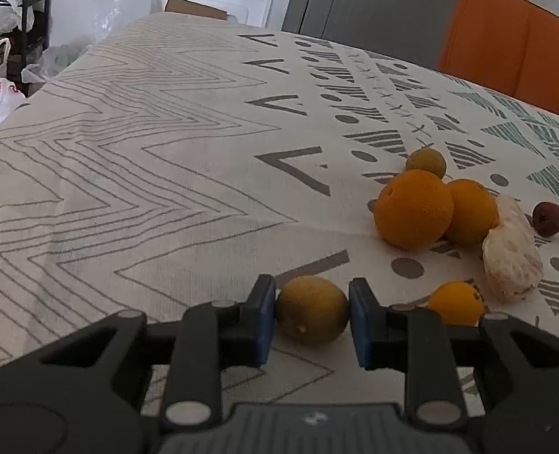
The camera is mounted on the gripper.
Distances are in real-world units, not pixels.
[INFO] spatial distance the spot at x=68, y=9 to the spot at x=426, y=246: 1782 millimetres
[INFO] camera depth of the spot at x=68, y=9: 1434 millimetres
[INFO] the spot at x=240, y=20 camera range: 1523 millimetres
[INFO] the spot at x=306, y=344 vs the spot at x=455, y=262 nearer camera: the spot at x=306, y=344
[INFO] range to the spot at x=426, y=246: 209 millimetres
